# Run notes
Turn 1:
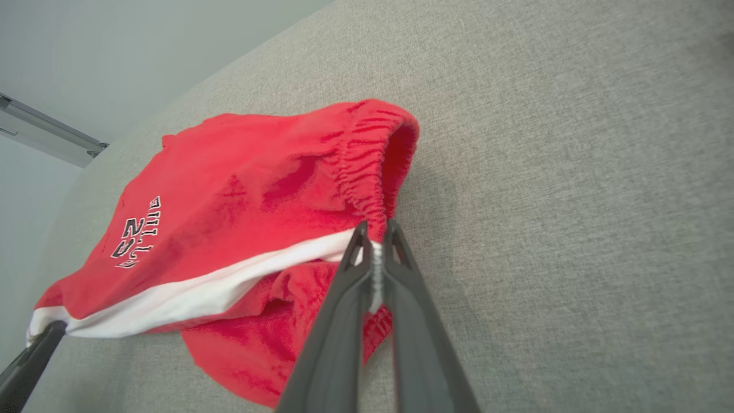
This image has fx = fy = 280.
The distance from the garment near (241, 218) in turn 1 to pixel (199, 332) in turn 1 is 0.073 meters.
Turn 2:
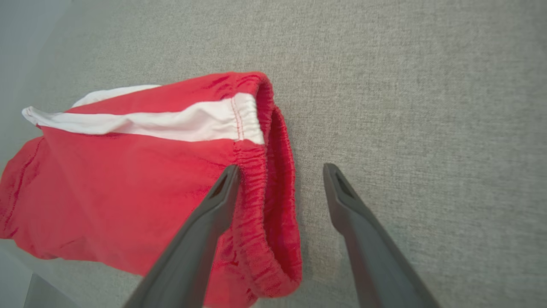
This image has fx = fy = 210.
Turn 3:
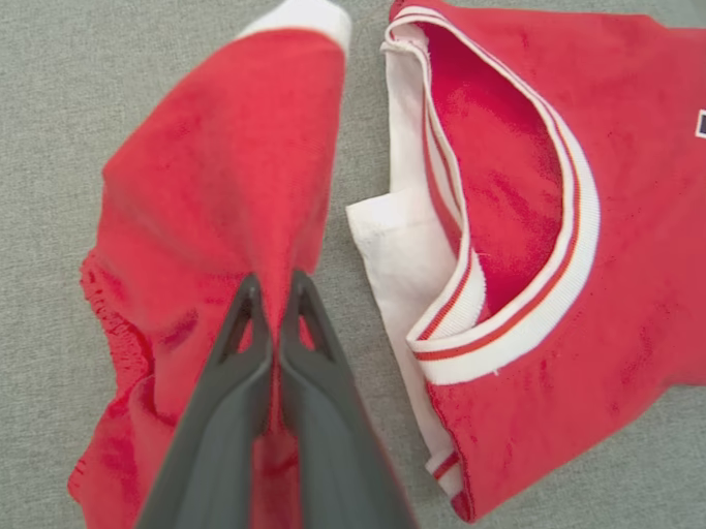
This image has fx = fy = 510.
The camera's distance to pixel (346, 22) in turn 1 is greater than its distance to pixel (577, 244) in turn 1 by 0.144 meters.
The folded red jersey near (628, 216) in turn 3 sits 0.231 meters from the camera.
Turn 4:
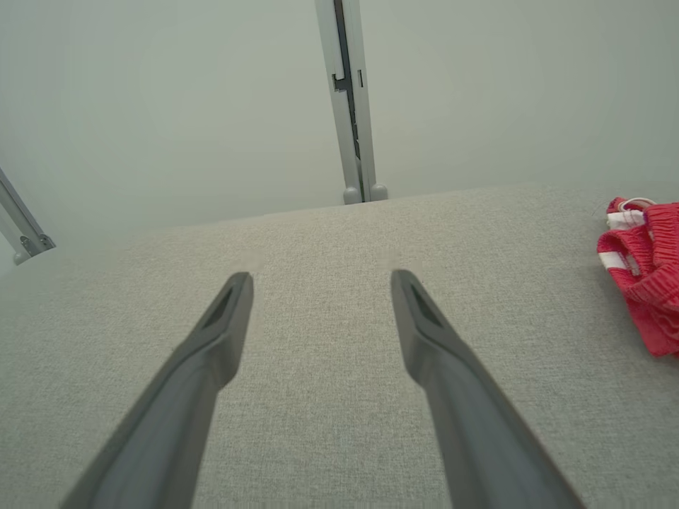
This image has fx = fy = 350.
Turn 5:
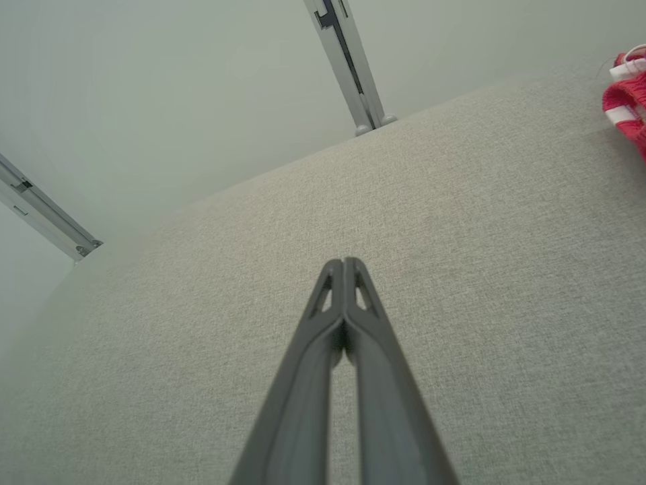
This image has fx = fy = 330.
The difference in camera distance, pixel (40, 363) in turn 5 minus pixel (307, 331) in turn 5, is 0.333 meters.
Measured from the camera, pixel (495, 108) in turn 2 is 0.105 meters away.
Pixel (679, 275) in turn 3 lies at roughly 0.231 meters from the camera.
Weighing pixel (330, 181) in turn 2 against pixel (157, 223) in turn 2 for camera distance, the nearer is pixel (330, 181) in turn 2.
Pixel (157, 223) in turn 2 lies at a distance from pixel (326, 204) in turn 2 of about 0.110 meters.
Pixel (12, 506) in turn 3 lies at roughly 0.204 meters from the camera.
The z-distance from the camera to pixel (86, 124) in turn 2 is 0.178 meters.
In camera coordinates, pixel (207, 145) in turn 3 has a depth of 0.102 meters.
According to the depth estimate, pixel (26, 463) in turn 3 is 0.208 meters from the camera.
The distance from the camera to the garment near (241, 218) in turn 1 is 0.153 meters.
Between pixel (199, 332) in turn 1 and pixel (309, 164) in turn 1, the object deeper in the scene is pixel (199, 332) in turn 1.
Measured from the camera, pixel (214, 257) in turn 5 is 0.386 meters away.
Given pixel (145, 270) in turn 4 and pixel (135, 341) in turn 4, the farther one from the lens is pixel (145, 270) in turn 4.
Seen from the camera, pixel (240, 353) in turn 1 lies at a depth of 0.142 meters.
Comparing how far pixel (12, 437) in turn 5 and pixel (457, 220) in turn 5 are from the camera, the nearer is pixel (457, 220) in turn 5.
